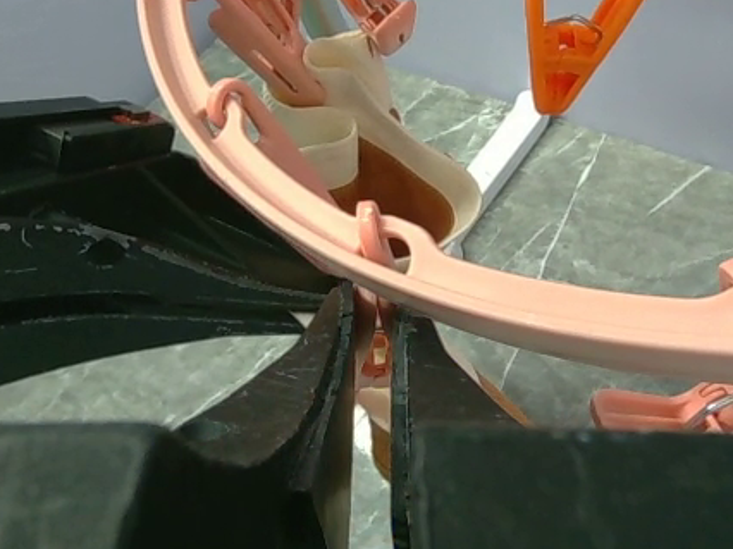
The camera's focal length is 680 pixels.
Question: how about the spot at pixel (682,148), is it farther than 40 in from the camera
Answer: No

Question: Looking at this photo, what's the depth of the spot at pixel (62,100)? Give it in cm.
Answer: Somewhere near 20.1 cm.

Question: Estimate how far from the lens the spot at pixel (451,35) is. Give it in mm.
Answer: 622 mm or so.

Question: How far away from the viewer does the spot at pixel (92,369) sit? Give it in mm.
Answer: About 649 mm from the camera.

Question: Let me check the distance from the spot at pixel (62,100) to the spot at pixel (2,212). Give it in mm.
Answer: About 51 mm apart.

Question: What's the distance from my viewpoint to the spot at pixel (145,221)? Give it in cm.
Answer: The camera is 20.9 cm from the spot at pixel (145,221).

